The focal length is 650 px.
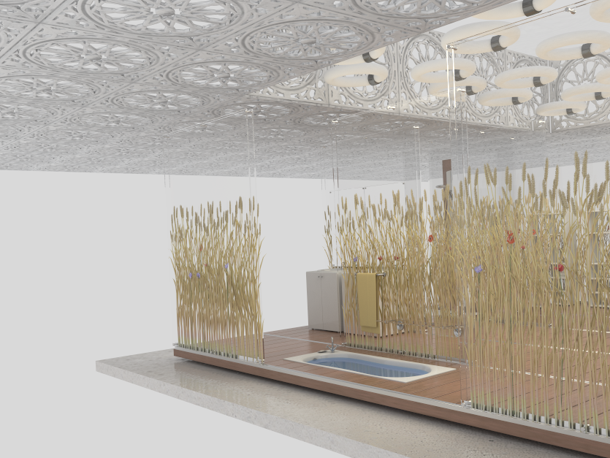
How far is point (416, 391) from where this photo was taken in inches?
204

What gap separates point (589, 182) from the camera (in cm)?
390

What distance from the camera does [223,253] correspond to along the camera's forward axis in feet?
23.0

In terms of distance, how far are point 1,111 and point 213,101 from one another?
2.31 metres

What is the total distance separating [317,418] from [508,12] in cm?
363

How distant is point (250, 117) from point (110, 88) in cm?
139

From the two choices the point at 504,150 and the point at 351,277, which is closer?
the point at 504,150

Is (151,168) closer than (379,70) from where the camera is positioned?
No

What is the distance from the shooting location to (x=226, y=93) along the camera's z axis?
265 inches

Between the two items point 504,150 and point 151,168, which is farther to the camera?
point 151,168

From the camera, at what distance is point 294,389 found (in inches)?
241

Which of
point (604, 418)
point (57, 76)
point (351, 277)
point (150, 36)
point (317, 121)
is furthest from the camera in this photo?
point (317, 121)

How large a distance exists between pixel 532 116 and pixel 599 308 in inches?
49.9

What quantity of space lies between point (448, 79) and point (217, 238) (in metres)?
3.34

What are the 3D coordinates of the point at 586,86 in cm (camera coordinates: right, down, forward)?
(167, -84, 390)

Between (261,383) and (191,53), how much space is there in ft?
10.6

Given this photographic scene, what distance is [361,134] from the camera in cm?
710

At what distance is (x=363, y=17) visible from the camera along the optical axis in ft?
15.0

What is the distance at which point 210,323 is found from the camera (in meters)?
7.25

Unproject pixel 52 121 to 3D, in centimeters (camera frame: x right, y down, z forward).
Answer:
(-302, -128, 773)

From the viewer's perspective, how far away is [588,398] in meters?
3.92

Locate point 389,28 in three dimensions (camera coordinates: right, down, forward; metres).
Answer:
(0.63, -1.48, 4.85)

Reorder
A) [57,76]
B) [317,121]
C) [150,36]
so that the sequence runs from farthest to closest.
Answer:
[317,121] → [57,76] → [150,36]
